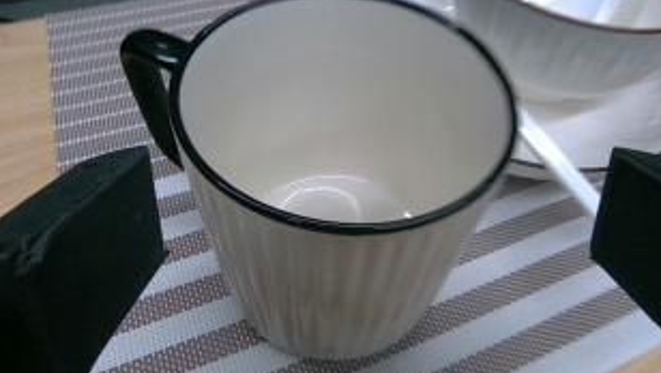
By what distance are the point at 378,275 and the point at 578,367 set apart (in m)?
0.117

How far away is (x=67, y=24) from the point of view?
0.294 meters

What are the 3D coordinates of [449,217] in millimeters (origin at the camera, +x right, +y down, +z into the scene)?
(25, 7, 98)

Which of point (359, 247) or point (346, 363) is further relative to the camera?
point (346, 363)

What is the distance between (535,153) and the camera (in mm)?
188

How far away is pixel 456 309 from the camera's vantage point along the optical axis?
188 millimetres

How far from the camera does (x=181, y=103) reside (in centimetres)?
12.1

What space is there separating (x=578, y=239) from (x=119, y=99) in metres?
0.244

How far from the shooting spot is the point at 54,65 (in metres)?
0.270

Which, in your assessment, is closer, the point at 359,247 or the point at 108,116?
the point at 359,247

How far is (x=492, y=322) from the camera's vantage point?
0.185 metres

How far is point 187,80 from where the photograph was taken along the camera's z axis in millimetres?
129

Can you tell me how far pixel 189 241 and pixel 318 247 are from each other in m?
0.121

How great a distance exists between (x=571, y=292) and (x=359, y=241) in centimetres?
14.2

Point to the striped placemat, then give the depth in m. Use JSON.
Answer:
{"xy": [492, 352], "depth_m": 0.178}

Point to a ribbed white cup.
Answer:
[344, 172]

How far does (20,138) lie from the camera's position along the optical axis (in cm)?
23.7

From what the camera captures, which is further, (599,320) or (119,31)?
(119,31)

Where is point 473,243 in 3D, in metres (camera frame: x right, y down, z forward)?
(0.064, 0.025, 0.207)
